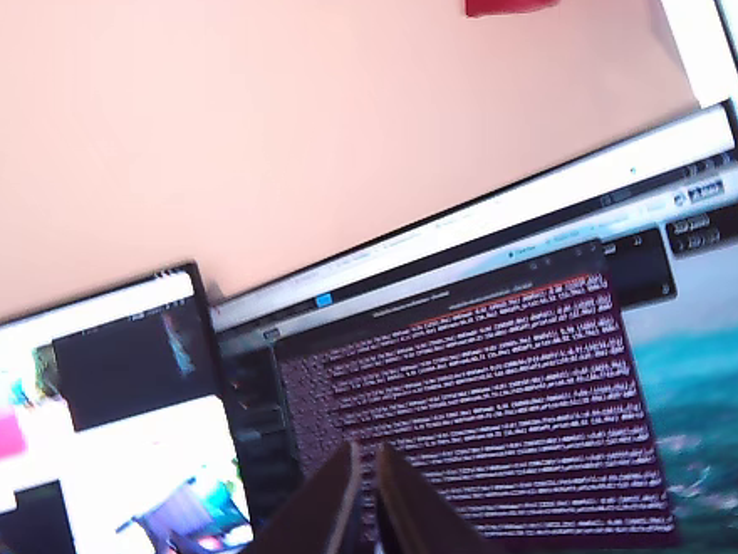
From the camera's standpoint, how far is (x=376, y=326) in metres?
0.651

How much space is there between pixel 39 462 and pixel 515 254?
59.9cm

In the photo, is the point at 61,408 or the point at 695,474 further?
the point at 61,408

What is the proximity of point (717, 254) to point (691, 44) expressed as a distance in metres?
0.170

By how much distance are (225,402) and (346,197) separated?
24.2 centimetres

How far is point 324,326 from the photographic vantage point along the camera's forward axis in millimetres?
690

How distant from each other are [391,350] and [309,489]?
1.752ft

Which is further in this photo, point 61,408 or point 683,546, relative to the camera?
point 61,408

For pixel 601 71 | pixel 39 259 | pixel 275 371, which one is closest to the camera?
pixel 601 71

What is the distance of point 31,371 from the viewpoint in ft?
2.793

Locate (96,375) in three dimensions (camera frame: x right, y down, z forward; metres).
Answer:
(-0.296, 0.107, 0.821)

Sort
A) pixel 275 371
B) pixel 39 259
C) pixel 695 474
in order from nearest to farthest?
pixel 695 474 < pixel 275 371 < pixel 39 259

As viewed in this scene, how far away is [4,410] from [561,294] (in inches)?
25.71

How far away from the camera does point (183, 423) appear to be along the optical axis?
78.3cm

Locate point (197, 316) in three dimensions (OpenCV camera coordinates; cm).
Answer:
(-17.6, 4.1, 77.8)

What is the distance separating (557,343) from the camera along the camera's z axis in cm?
54.9

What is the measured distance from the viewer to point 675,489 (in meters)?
0.496

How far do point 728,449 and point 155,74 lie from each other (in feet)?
2.153

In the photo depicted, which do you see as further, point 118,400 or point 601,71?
point 118,400

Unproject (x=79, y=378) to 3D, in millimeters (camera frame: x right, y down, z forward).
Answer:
(-317, 111, 828)

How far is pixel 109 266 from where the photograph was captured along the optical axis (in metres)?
0.855

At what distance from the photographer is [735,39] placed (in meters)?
0.527

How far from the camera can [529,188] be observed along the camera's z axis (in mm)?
566
